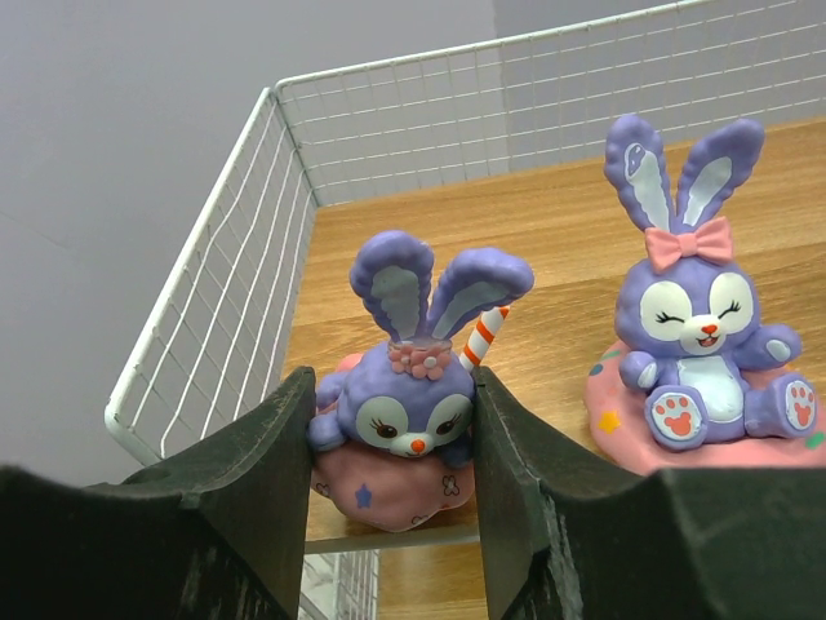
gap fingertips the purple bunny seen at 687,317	3.2 in
